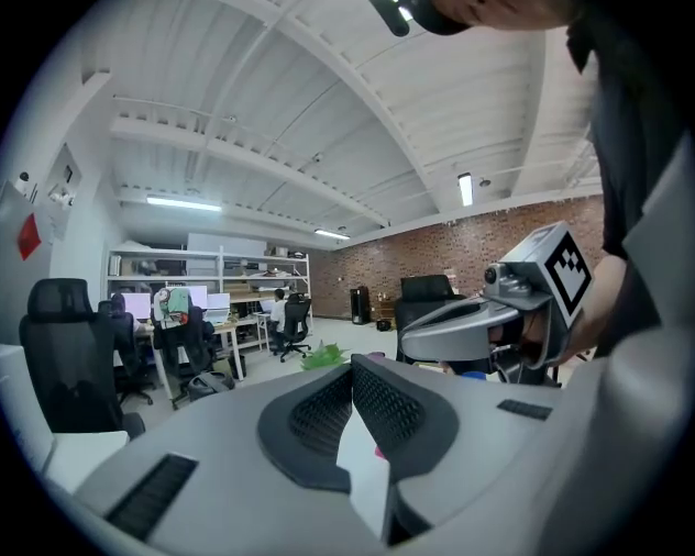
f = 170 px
What is the distance between the camera and the spot at pixel (x=210, y=179)?
Answer: 1.91 m
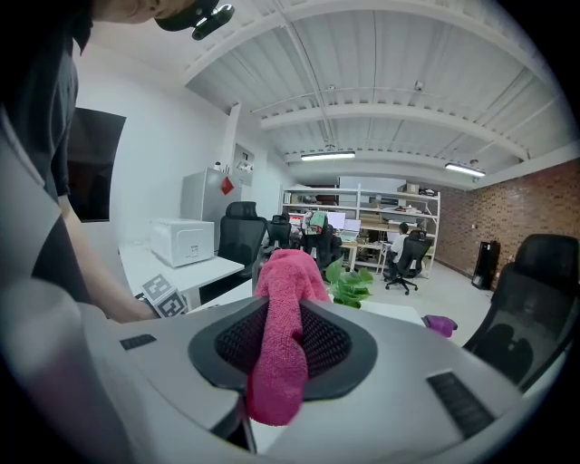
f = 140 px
What is the distance between the camera and the spot at pixel (x=367, y=152)?
Answer: 2.75 m
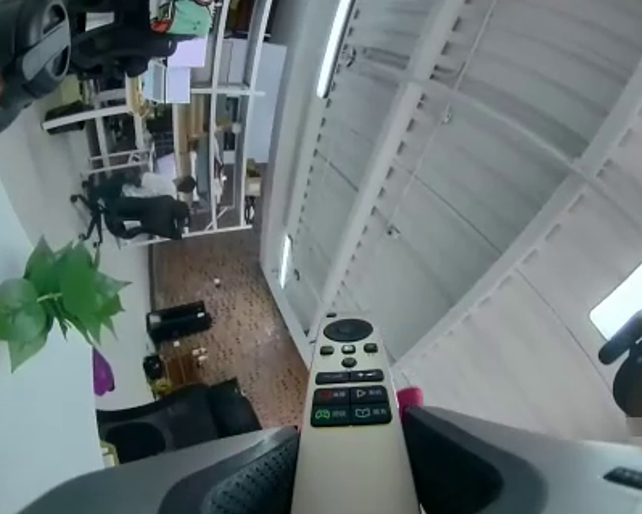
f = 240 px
What is the distance between the camera and the spot at pixel (x=436, y=292)?
Answer: 2.09 m
